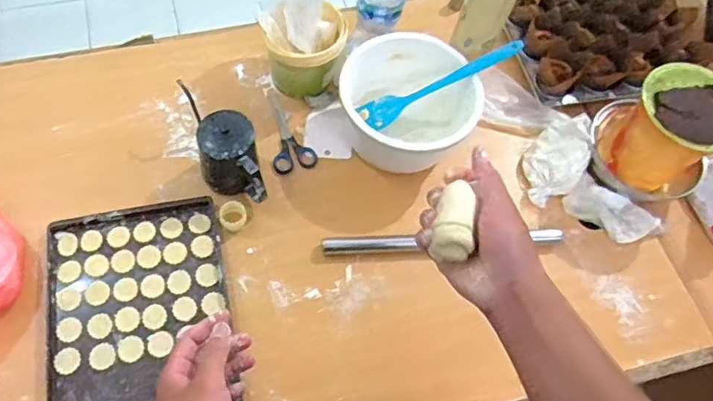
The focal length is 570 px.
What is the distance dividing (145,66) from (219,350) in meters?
0.635

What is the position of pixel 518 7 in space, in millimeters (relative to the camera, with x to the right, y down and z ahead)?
(273, -328, 983)

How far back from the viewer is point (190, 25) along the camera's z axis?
2.030m

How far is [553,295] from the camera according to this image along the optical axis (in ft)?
1.595

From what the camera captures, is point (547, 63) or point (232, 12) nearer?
point (547, 63)

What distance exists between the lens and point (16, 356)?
72.3cm

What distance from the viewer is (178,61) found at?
0.956 m

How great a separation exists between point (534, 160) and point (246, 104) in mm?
478

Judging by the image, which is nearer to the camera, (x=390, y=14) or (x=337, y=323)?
(x=337, y=323)

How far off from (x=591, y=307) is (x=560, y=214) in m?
0.144

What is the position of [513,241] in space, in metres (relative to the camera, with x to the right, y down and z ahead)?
(0.129, 0.034, 0.489)

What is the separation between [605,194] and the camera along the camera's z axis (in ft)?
2.988

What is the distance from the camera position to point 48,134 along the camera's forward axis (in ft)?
2.894

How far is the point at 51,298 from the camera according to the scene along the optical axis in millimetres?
759

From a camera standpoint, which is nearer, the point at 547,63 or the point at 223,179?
the point at 223,179

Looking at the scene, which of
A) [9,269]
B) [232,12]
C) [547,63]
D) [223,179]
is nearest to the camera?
[9,269]

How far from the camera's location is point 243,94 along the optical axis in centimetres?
95.2

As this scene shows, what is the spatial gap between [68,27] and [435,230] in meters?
1.937

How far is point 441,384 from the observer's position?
31.36 inches

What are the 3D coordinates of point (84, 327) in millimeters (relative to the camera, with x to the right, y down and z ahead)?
(-371, 173, 747)

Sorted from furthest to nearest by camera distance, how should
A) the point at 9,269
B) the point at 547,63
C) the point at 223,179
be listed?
1. the point at 547,63
2. the point at 223,179
3. the point at 9,269

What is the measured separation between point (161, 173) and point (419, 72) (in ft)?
1.444

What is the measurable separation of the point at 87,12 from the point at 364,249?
1668 mm
